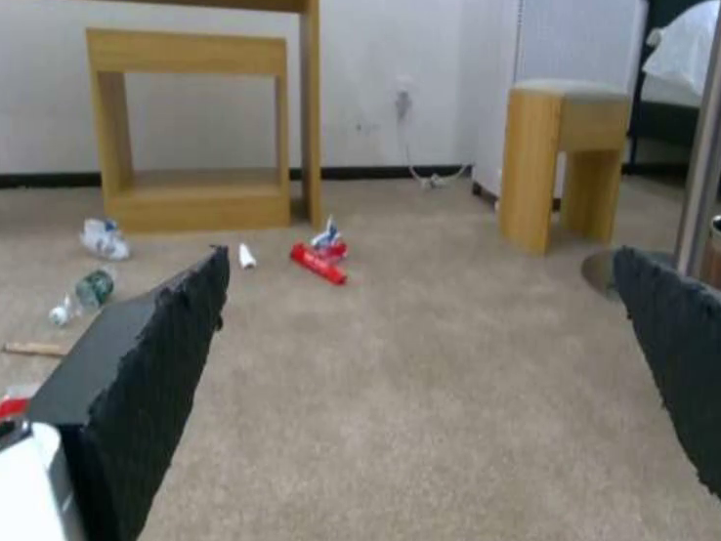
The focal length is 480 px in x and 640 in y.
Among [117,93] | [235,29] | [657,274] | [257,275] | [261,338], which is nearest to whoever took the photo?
[657,274]

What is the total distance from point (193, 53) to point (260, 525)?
1.194 metres

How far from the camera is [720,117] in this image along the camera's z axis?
1.144 meters

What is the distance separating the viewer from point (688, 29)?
7.191 ft

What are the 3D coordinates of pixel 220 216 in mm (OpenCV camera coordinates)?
(-465, -137, 1595)

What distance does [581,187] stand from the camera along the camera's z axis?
164.6cm

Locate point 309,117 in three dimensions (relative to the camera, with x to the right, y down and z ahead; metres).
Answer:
(-0.166, -0.381, 1.564)

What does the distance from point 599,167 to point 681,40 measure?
116.0 centimetres

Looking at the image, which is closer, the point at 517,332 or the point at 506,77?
the point at 517,332

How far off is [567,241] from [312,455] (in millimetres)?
1226

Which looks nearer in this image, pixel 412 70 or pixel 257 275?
pixel 257 275

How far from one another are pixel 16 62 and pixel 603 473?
2.265 metres

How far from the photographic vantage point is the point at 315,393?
2.876ft

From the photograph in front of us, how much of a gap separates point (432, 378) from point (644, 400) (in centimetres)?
41.0

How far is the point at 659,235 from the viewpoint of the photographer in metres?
1.723

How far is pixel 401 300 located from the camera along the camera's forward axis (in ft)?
3.966

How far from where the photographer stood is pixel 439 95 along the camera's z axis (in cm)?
228.1

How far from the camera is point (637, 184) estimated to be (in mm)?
2458

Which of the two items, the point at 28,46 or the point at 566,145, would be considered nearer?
the point at 566,145

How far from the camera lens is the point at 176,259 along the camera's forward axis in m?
1.395

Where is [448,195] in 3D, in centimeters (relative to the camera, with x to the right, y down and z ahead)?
(40.0, -25.2, 207.7)

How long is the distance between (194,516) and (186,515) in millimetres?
12

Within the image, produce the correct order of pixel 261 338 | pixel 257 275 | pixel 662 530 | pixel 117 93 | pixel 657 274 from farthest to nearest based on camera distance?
pixel 117 93 → pixel 257 275 → pixel 261 338 → pixel 662 530 → pixel 657 274
